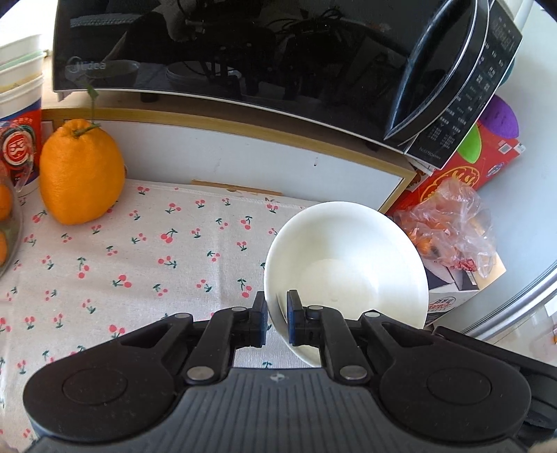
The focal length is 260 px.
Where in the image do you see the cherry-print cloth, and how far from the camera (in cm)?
(139, 251), 21.8 cm

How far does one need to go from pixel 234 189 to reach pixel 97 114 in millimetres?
197

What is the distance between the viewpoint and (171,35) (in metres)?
0.141

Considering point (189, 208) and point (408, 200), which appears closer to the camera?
point (189, 208)

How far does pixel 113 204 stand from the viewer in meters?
0.218

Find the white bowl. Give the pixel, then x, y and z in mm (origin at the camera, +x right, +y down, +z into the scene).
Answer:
[348,265], at (55, 22, 191)

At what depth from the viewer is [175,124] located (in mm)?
247

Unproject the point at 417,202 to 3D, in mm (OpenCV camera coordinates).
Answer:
(317, -76, 517)

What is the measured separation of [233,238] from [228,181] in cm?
8.8

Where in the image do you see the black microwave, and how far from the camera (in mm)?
(244, 52), 167 mm

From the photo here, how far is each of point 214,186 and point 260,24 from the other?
19.6 cm

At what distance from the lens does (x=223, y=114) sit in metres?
0.262

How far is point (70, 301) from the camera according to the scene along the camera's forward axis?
16.1 cm

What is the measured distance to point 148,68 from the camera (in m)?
0.157

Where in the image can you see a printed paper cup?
(19, 139)

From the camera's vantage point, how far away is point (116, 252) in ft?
0.680

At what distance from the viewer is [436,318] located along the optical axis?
0.627 meters

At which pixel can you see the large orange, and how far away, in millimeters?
(82, 173), 166 millimeters

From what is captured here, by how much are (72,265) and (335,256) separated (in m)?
0.228

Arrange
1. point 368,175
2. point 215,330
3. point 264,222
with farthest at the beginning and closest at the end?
1. point 368,175
2. point 264,222
3. point 215,330

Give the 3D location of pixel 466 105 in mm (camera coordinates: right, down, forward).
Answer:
(218, -150, 207)

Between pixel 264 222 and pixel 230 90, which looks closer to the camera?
pixel 230 90
